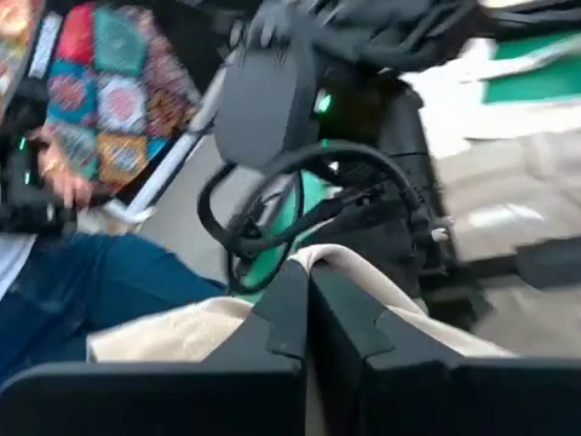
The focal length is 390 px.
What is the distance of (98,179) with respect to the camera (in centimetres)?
228.0

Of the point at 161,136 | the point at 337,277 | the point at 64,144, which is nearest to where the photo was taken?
the point at 337,277

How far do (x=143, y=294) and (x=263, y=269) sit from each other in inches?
13.75

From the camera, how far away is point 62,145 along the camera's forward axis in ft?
6.81

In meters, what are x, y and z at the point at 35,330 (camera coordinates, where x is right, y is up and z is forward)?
(-0.466, -0.205, 0.674)

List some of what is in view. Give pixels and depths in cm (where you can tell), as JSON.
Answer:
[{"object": "beige garment", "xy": [352, 262]}, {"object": "person", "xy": [9, 267], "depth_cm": 65.8}]

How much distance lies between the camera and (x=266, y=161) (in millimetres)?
193

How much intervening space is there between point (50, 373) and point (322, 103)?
0.577ft

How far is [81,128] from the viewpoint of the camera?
7.125 ft

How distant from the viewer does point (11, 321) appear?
65.8 cm

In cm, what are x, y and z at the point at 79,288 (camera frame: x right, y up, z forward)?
(-41.2, -13.8, 72.7)

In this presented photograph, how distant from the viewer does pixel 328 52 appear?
189 mm

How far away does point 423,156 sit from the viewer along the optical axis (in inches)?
8.78

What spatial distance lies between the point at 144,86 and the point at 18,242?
2109mm

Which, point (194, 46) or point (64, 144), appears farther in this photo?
point (194, 46)

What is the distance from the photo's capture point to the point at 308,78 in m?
0.18

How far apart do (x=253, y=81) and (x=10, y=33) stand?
7.102ft
